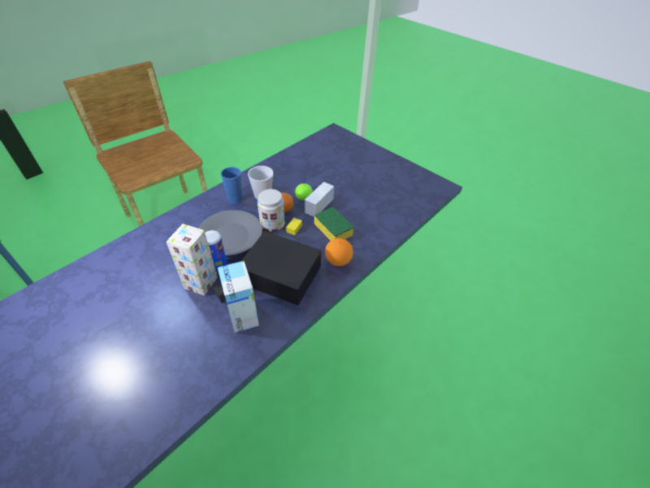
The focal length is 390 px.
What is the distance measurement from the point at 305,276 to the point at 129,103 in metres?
1.63

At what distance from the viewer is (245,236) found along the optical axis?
4.057ft

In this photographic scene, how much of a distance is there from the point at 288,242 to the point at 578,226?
7.279 feet

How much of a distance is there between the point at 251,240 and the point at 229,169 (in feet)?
0.88

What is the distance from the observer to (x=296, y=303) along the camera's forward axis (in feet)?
3.48

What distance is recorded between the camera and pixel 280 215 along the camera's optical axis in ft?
4.02

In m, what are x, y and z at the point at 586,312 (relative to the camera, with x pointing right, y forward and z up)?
(1.368, 2.047, -0.360)

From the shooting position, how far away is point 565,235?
2.44 meters

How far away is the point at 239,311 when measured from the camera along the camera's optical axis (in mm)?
948

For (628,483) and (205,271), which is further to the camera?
(628,483)

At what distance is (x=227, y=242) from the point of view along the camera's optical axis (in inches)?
47.83

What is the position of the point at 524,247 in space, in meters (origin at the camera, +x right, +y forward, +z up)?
(1.205, 2.360, -0.022)

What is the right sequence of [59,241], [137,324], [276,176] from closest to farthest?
[137,324] < [276,176] < [59,241]

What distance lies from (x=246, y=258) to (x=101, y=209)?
1.86 meters

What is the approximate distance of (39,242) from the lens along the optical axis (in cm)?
226.6

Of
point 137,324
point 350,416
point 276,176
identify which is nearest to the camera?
point 137,324

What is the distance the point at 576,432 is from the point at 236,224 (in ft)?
5.33

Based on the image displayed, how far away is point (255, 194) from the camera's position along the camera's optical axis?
1352 mm

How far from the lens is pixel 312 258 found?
108.8 centimetres

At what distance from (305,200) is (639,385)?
1.76 metres

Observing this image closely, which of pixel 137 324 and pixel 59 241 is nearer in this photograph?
pixel 137 324

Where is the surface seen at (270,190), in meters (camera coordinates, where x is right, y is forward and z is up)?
(-0.168, 1.216, 0.166)
